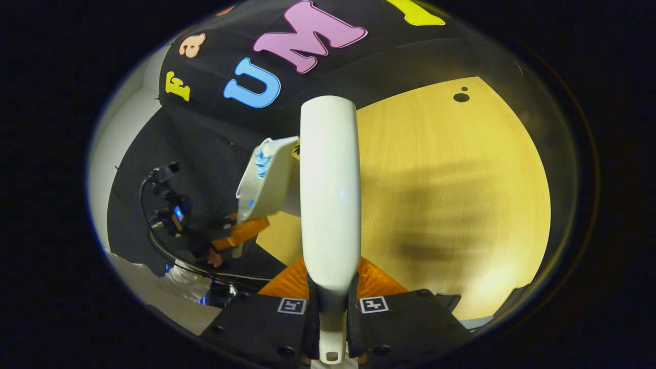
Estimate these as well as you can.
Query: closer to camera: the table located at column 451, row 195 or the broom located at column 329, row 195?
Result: the broom
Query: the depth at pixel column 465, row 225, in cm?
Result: 22.1 cm
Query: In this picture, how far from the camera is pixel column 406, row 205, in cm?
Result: 33.8 cm
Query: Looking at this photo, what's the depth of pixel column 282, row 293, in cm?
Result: 7.4 cm
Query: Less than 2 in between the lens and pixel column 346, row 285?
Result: nope
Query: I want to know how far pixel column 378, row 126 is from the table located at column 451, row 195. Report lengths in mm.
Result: 367 mm
